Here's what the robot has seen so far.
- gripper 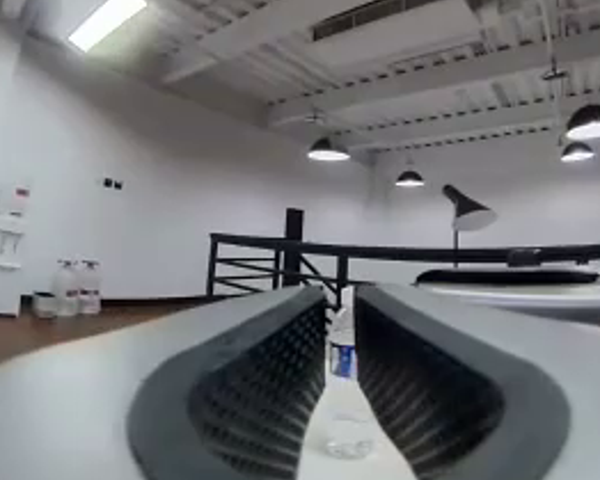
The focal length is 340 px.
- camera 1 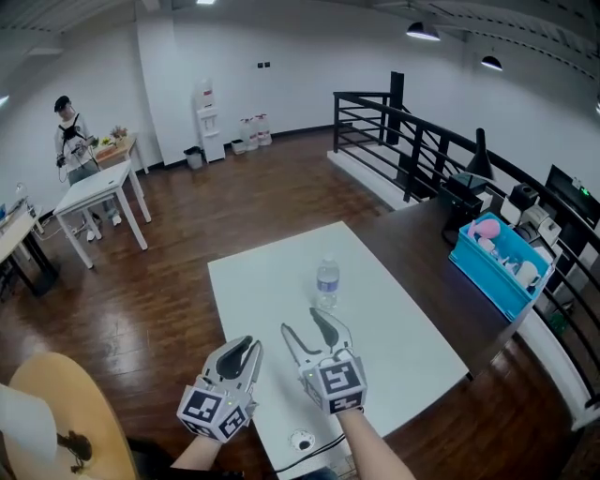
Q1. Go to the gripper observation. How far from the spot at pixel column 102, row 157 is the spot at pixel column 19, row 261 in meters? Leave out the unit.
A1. 1.28

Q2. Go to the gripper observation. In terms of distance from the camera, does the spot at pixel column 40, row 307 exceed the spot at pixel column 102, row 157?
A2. No

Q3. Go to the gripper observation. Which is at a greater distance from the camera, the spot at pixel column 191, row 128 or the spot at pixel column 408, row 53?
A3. spot at pixel column 191, row 128

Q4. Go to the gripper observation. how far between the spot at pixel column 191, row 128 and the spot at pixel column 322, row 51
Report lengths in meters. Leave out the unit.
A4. 2.04

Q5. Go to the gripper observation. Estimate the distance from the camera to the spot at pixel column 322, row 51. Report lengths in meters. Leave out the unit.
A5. 2.62

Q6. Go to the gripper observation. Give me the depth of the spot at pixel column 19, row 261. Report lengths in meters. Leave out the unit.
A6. 2.57

